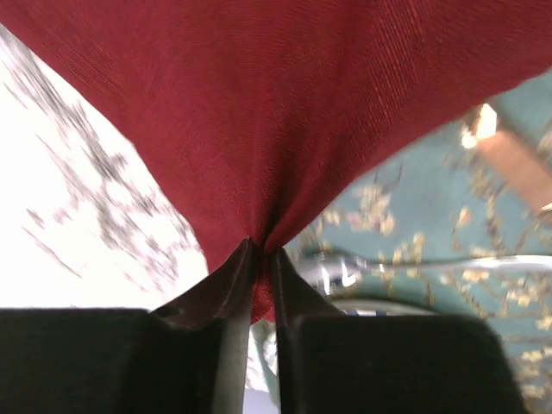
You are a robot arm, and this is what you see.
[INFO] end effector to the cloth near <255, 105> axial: 70 millimeters.
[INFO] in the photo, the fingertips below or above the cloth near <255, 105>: Below.
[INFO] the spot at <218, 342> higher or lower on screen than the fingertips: Lower.
